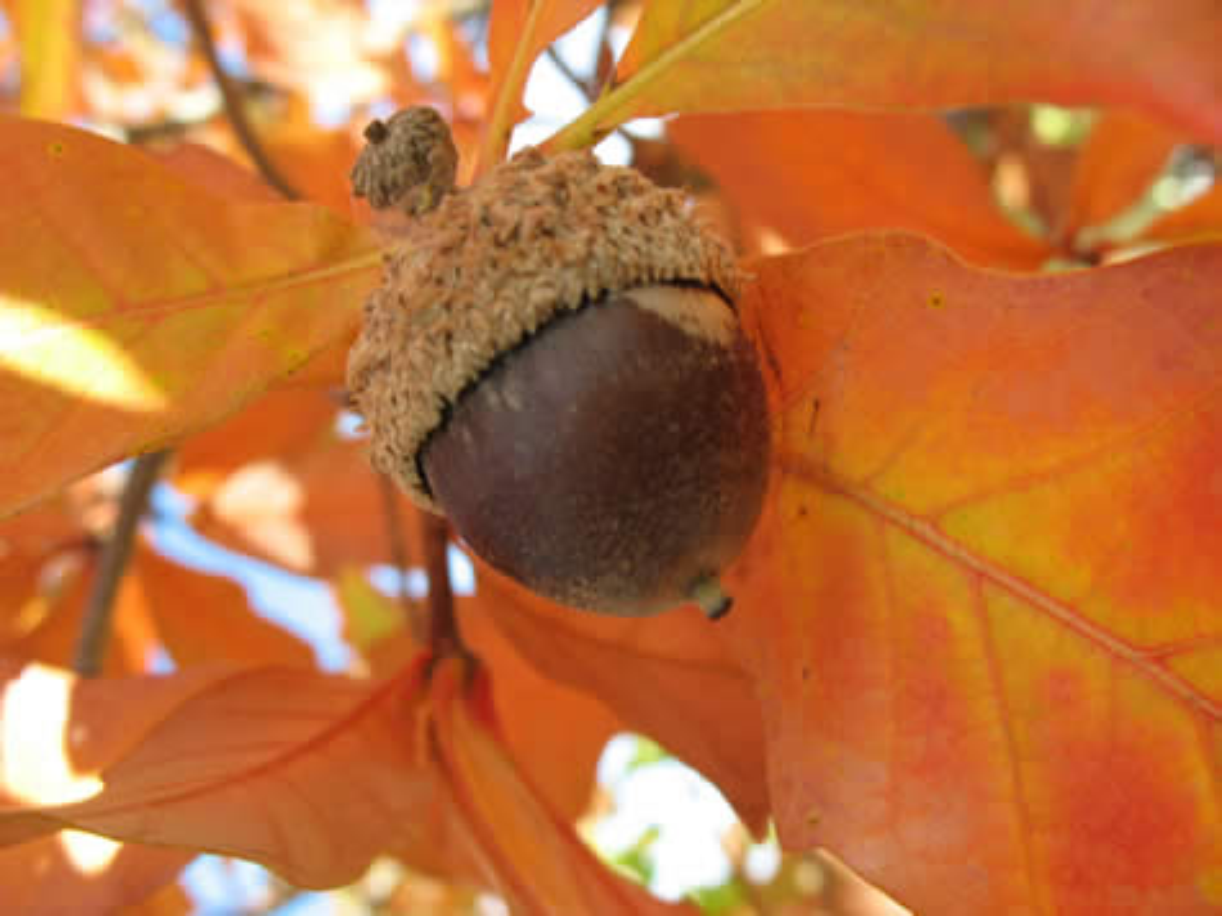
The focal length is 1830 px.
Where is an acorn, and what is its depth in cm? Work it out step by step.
Pixel: (564, 376)
Edges: (400, 114), (713, 613)
Size in pixels = √((713 − 400)² + (613 − 114)²) = 589 px
Actual size ≈ 2.5 cm
Distance from the camera = focal length × actual size ÷ size in pixels = 1830 × 2.5 ÷ 589 = 7.8 cm
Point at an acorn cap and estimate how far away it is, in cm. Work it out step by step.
Pixel: (508, 284)
Edges: (353, 392), (672, 191)
Size in pixels = √((672 − 353)² + (392 − 191)²) = 377 px
Actual size ≈ 1.6 cm
Distance from the camera = focal length × actual size ÷ size in pixels = 1830 × 1.6 ÷ 377 = 7.8 cm
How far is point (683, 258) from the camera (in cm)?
7.8
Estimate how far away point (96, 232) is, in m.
0.08
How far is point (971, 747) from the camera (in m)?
0.08
